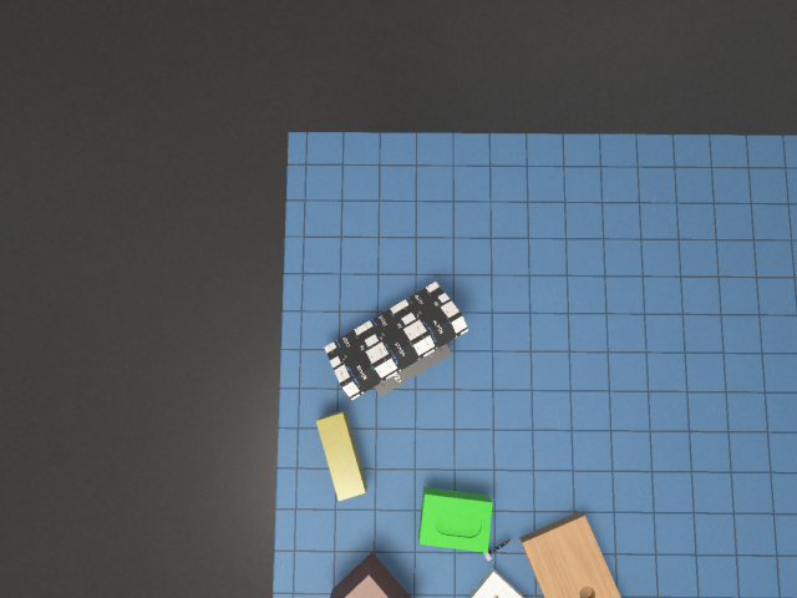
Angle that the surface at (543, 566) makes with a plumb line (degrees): 90°
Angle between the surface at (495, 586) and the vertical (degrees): 89°
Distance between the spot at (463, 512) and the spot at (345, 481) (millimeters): 161 millimetres
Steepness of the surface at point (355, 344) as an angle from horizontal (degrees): 40°
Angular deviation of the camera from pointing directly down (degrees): 6°
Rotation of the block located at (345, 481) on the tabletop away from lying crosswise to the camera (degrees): 73°
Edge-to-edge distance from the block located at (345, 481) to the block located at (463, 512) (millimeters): 77 millimetres
